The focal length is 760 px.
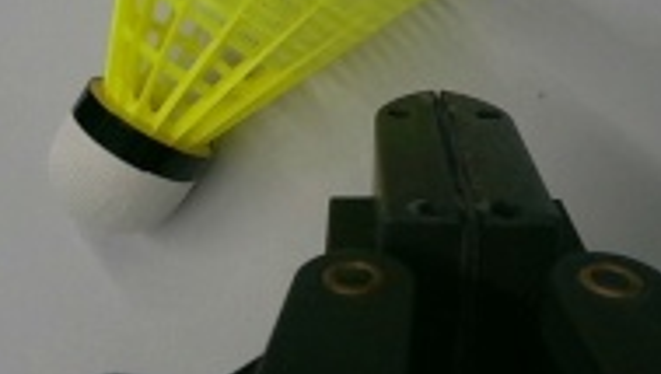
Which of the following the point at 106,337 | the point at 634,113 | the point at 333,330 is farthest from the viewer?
the point at 106,337

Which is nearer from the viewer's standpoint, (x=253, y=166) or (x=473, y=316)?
(x=473, y=316)

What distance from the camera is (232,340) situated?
142 mm

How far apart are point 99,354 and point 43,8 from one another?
83 millimetres

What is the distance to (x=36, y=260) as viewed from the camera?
0.160m

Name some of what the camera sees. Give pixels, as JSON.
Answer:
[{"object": "shuttlecock", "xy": [232, 50]}]

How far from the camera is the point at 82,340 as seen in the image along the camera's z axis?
0.151 meters

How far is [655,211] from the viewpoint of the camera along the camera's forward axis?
0.124 m

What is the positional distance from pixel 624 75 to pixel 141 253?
97mm

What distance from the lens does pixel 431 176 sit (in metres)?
0.083

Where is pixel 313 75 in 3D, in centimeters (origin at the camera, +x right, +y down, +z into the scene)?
(-0.3, -2.3, 15.2)

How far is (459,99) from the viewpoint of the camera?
11.1cm

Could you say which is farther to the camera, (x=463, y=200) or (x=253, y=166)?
(x=253, y=166)

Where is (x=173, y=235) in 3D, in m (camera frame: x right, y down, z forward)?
(-0.030, 0.009, 0.151)

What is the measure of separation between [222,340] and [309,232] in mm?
25

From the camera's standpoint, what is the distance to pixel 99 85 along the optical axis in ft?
0.484

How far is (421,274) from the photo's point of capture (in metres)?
0.077

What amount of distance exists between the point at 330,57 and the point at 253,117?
0.020 metres
